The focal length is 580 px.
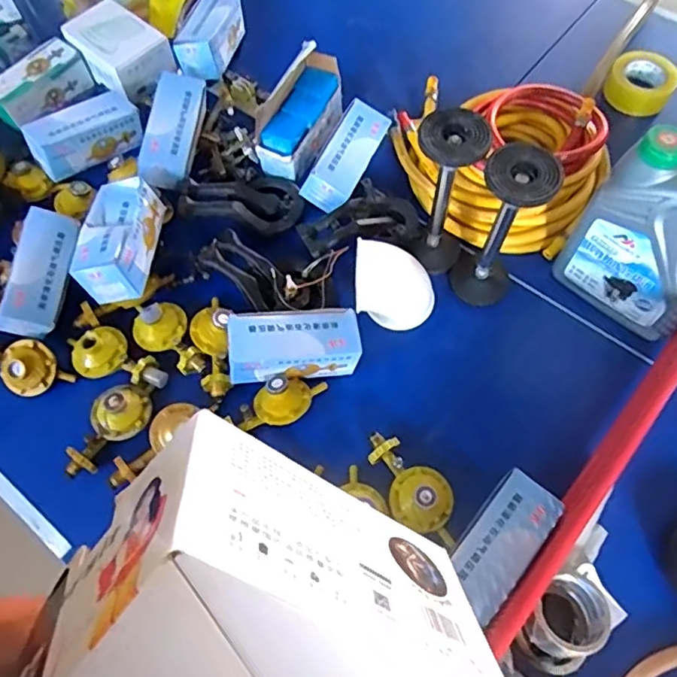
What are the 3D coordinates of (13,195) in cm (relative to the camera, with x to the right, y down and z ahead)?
(-56.7, -25.0, 100.4)

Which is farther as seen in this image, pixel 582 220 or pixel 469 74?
pixel 469 74

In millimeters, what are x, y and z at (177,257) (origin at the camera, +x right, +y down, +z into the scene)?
(-269, -136, 966)

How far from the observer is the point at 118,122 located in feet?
3.434

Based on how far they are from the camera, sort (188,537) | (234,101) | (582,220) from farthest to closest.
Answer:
(234,101), (582,220), (188,537)

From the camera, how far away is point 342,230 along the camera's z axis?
3.136ft

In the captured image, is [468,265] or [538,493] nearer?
[538,493]

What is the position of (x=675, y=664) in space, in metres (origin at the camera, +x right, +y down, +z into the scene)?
(0.408, 0.395, 0.697)

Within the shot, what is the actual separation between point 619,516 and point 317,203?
0.673 m

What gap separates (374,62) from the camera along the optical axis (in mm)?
1215

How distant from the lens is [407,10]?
1.324 metres

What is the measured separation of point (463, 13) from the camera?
1.289m

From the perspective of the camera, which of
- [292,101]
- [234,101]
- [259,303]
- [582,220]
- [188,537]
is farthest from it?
[234,101]

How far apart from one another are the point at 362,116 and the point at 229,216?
0.299m

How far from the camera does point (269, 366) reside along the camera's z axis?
0.812 metres

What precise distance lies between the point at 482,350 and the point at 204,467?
73.1 cm

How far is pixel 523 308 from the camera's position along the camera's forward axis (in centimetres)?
95.1

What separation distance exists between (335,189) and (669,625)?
0.786m

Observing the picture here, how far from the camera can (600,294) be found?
2.953 ft

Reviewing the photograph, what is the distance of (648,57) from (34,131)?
1176 mm

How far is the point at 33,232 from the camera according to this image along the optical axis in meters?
0.918

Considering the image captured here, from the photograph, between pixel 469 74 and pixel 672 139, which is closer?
pixel 672 139

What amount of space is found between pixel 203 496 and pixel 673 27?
1470 millimetres
